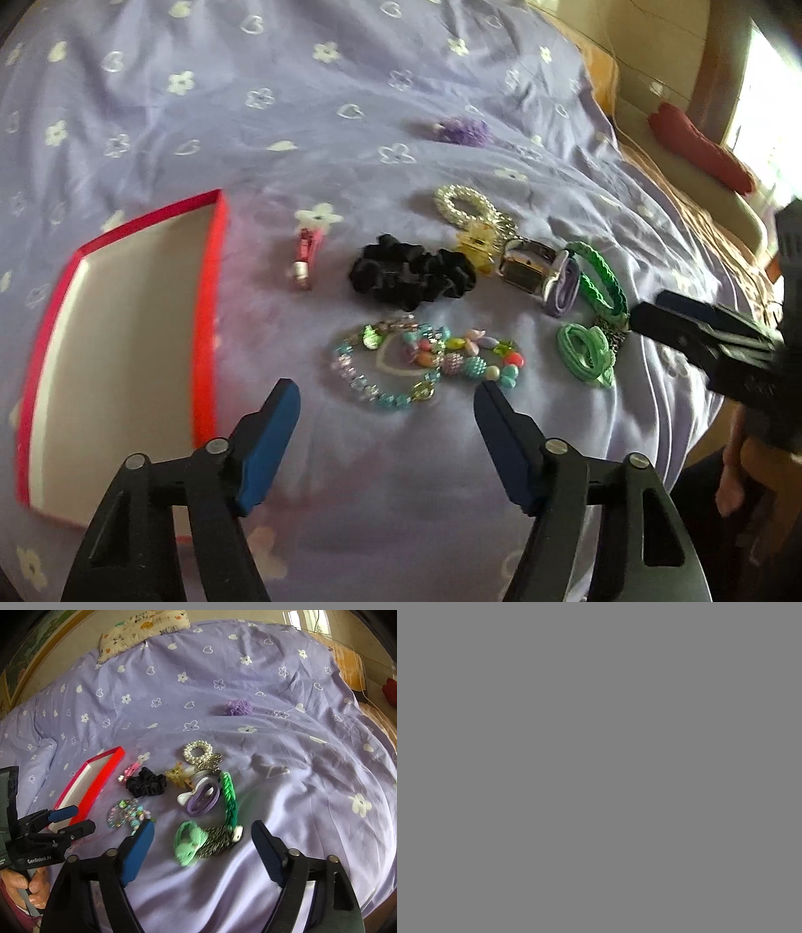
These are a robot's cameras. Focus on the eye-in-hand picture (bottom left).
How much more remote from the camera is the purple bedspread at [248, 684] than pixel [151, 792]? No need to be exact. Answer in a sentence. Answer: I'd say 21 centimeters.
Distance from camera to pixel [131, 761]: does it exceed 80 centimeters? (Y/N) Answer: N
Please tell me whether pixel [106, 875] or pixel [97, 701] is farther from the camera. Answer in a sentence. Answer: Pixel [97, 701] is the more distant one.
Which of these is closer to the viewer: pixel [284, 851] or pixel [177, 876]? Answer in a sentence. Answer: Pixel [284, 851] is closer.
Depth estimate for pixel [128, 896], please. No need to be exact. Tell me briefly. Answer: About 12 centimeters.
